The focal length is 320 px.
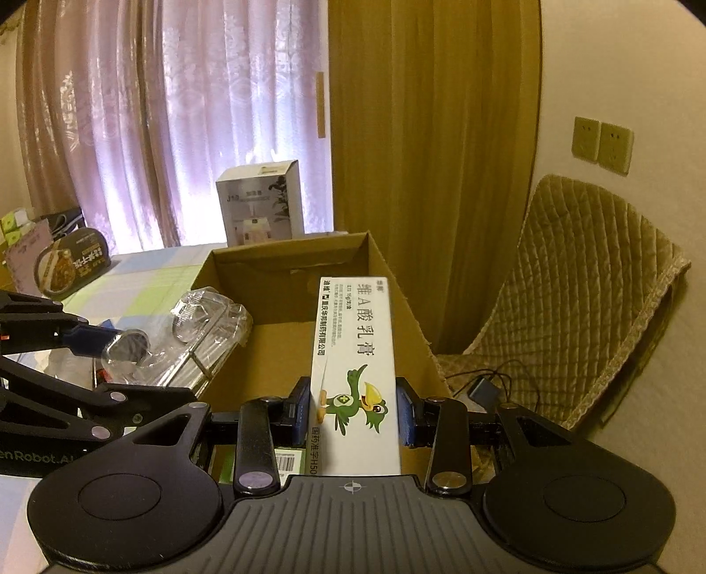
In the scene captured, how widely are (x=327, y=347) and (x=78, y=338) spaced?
142mm

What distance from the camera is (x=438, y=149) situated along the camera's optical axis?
66.7 centimetres

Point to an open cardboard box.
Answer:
(397, 300)

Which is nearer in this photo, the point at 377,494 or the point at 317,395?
the point at 377,494

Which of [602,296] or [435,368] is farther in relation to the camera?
[602,296]

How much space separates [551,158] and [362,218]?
487mm

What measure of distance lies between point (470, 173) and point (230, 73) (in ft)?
3.885

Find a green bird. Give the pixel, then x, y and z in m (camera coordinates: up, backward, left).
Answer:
(353,375), at (-0.029, -0.137, -0.001)

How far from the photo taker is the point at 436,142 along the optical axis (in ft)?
2.160

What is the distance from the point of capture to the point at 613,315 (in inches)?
16.71

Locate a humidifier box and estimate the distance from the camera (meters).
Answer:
(260, 202), 0.556 meters

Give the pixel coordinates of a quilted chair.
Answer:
(573, 282)

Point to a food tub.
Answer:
(70, 265)

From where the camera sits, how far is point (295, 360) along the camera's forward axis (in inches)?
16.70

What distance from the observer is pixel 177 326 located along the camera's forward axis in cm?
16.9

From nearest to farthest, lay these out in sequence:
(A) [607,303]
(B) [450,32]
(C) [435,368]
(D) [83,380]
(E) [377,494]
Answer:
1. (E) [377,494]
2. (C) [435,368]
3. (D) [83,380]
4. (A) [607,303]
5. (B) [450,32]

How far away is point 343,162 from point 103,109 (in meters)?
1.434

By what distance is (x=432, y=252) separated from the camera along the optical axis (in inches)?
32.24

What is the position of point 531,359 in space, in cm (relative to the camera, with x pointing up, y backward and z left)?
(-12.1, -66.1, -40.5)

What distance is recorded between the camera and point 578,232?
20.30 inches

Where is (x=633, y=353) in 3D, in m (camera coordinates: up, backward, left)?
(-0.081, -0.406, -0.479)

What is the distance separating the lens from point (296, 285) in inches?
17.74
